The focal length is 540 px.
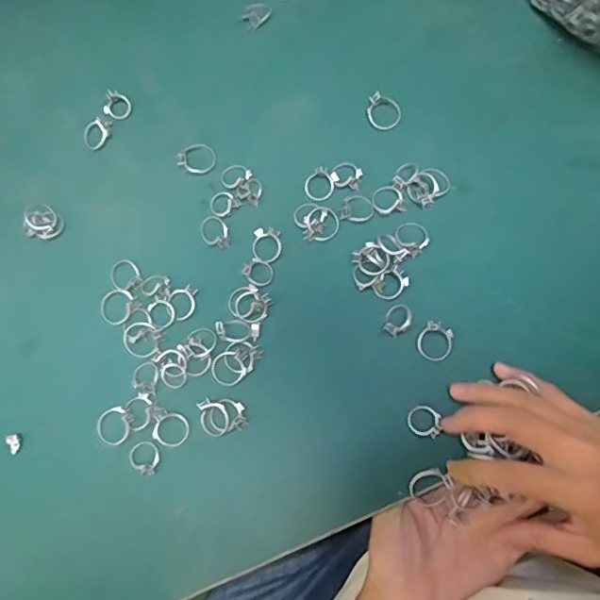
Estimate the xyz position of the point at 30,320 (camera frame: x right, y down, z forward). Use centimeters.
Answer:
(-18.2, 1.4, 36.5)

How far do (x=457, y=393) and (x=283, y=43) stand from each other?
0.290 metres

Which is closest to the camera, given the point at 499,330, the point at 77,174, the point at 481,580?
the point at 481,580

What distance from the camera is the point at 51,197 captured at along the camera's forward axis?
38.5 cm

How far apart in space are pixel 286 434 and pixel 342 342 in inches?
2.70

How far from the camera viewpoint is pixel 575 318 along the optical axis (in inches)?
13.99

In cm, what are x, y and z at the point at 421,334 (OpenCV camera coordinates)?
(7.9, 2.2, 35.1)

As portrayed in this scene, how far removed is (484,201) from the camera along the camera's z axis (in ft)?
1.224

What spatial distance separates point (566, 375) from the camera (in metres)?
0.347

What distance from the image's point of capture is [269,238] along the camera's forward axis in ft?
1.215

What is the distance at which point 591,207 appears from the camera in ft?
1.208

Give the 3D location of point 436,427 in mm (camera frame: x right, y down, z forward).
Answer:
(84, 79, 332)

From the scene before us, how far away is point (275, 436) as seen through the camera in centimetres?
34.1

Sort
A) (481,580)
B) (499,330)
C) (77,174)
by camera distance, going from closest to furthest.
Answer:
(481,580)
(499,330)
(77,174)

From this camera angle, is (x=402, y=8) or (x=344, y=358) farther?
(x=402, y=8)

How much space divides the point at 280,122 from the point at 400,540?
0.295 meters

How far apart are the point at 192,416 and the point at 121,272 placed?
0.111m

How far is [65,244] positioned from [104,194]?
0.044 m

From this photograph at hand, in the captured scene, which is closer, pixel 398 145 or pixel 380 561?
pixel 380 561

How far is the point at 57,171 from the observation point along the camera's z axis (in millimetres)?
392

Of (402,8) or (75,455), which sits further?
(402,8)

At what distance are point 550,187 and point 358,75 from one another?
16.3 centimetres

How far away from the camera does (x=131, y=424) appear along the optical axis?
34.1 centimetres
